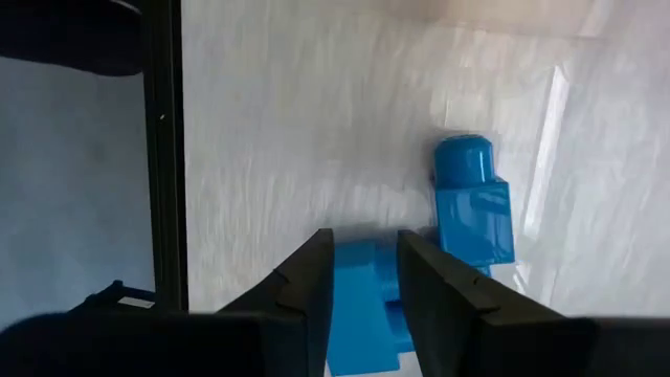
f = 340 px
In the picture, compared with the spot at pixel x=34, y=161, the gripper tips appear lower.
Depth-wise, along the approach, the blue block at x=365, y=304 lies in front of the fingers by 1.9 inches.
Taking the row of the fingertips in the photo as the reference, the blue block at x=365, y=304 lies below it.
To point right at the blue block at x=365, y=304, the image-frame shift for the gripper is down.
